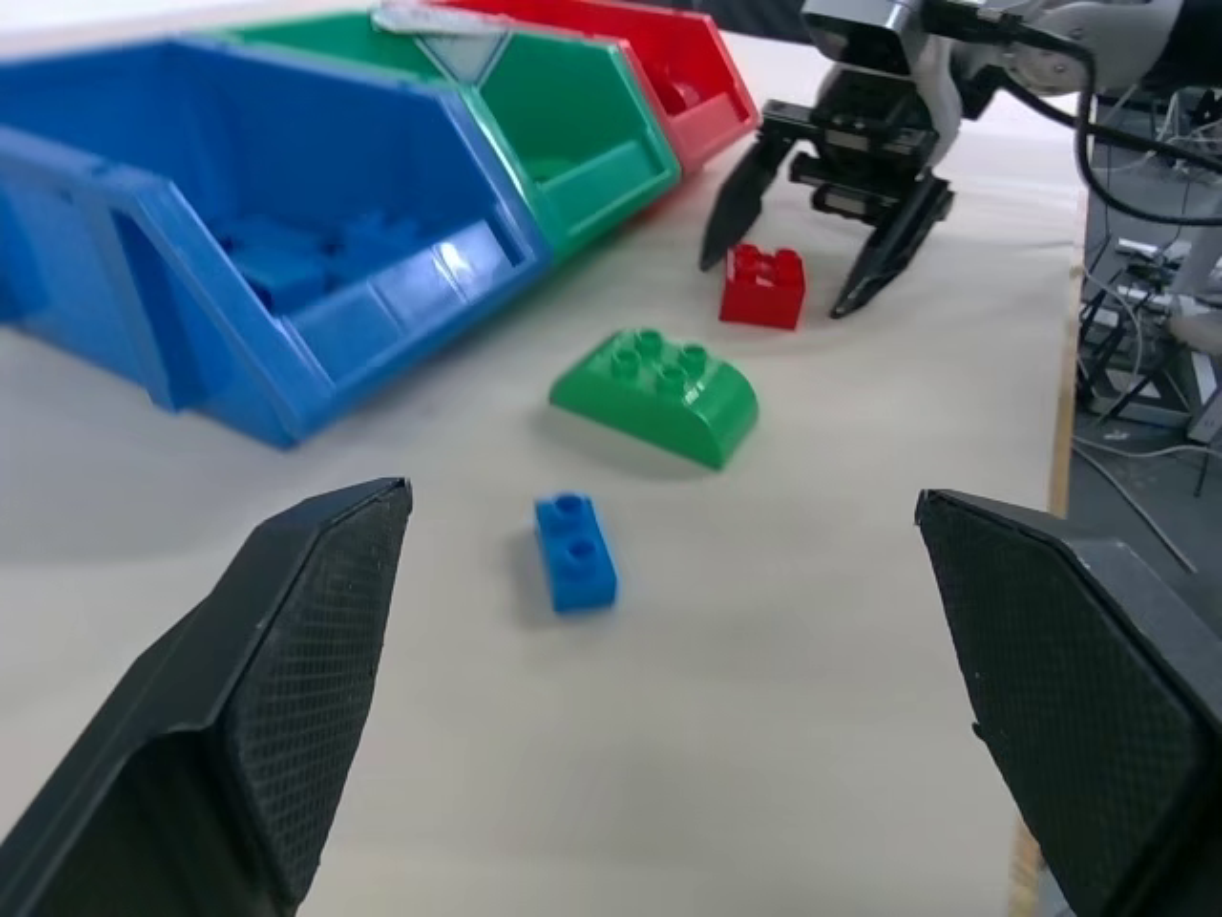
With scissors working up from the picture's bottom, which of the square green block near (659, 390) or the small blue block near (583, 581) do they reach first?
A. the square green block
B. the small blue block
B. the small blue block
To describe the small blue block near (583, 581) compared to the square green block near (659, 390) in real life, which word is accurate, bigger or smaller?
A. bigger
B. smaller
B. smaller
